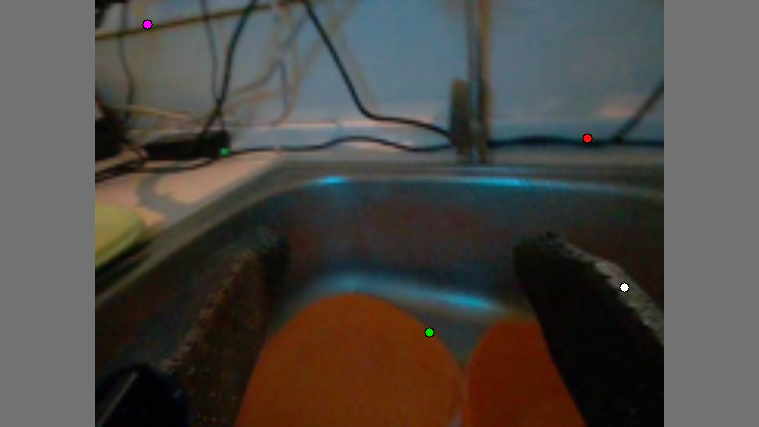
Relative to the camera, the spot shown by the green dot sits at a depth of 39.8 centimetres.
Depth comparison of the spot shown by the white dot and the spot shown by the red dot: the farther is the spot shown by the red dot.
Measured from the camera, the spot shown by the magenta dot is 54.0 centimetres away.
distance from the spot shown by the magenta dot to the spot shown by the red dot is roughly 63.6 centimetres
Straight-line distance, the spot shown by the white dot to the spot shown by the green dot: 35.4 centimetres.
